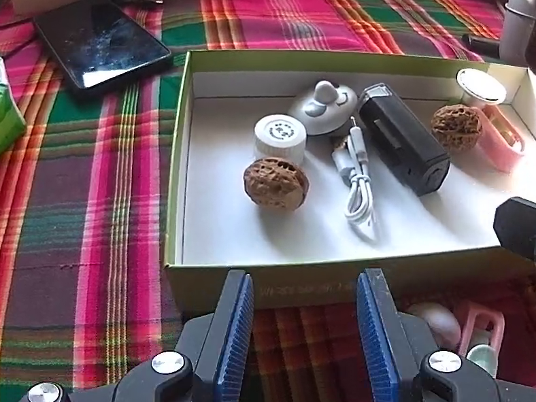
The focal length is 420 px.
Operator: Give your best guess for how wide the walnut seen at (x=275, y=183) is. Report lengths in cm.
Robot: 2.9 cm
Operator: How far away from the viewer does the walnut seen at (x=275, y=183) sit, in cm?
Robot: 18.4 cm
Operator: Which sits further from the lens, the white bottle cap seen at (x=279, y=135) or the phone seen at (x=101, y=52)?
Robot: The phone
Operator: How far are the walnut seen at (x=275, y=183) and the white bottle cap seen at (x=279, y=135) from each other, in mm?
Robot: 37 mm
